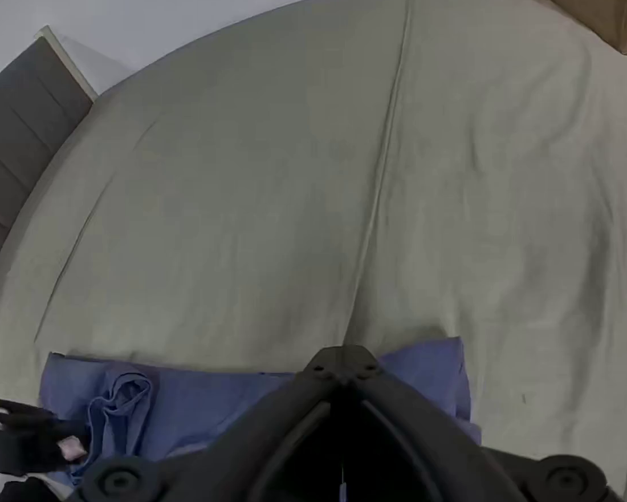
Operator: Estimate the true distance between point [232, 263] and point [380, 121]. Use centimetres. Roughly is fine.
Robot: Approx. 23 cm.
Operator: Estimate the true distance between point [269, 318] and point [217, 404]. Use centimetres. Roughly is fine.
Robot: Approx. 8 cm.
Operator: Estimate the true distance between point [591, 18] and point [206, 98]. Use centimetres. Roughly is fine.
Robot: Approx. 75 cm.
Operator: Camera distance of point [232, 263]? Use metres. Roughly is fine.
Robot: Approx. 0.32 m.
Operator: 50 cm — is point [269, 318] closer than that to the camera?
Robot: Yes.
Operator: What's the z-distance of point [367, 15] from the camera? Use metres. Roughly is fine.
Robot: Approx. 0.54 m.
